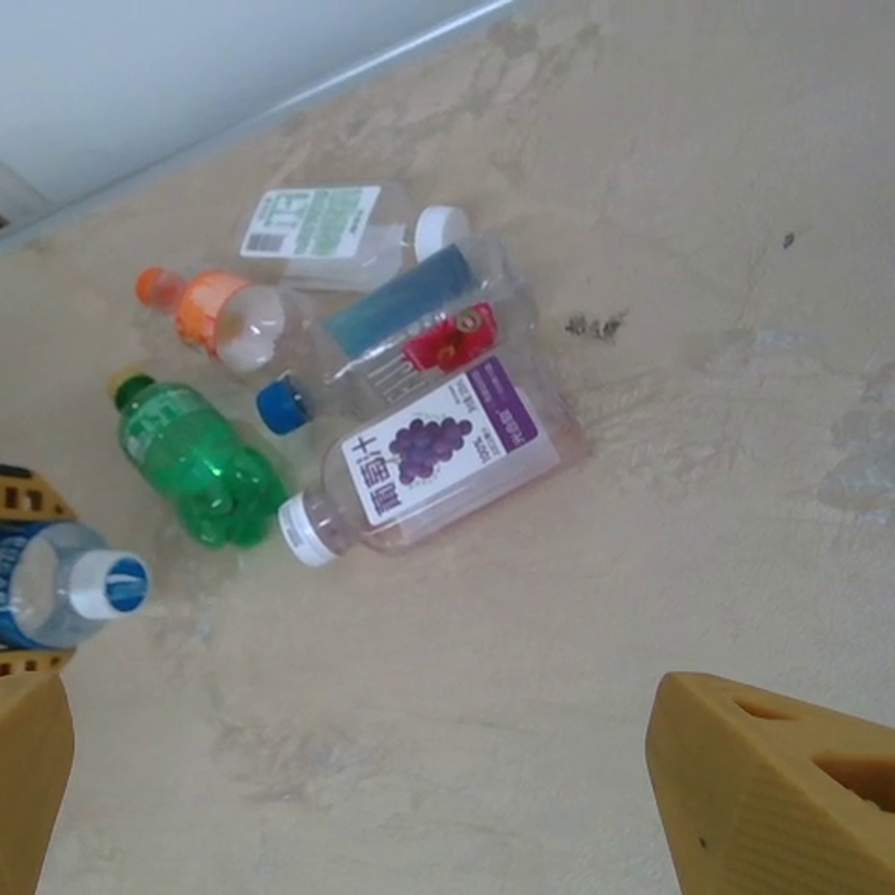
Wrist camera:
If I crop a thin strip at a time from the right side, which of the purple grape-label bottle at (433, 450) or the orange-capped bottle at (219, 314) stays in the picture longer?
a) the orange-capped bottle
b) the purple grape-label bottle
a) the orange-capped bottle
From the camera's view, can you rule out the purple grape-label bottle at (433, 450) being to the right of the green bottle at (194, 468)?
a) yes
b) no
b) no
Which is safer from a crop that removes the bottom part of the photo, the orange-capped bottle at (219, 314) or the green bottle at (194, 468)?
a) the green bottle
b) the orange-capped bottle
b) the orange-capped bottle
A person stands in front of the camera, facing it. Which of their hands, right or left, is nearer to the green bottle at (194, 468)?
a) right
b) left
a) right
